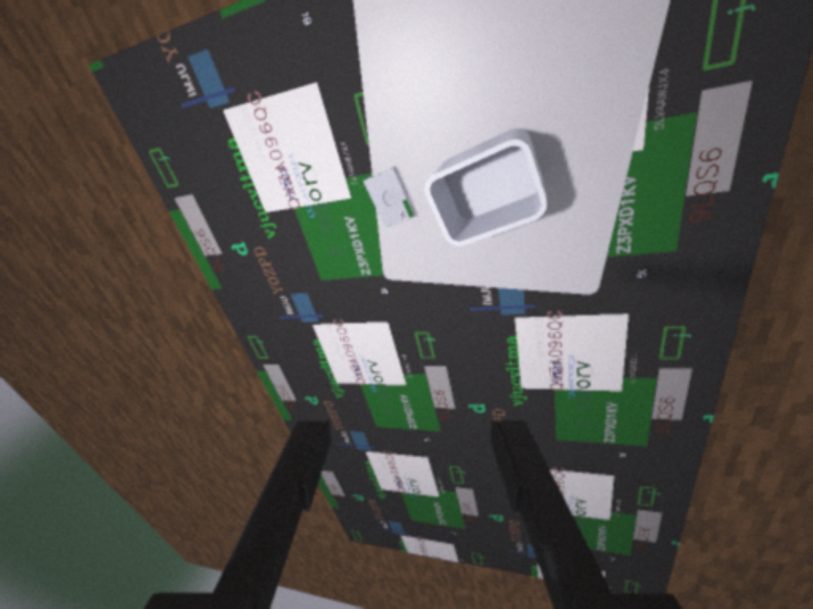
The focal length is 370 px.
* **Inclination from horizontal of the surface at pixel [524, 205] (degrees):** 89
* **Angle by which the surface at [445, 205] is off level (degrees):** 89
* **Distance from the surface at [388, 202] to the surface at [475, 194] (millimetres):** 126
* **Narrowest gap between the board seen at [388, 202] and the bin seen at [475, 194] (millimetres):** 53
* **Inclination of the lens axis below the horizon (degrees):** 54
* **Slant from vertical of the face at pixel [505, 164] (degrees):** 90
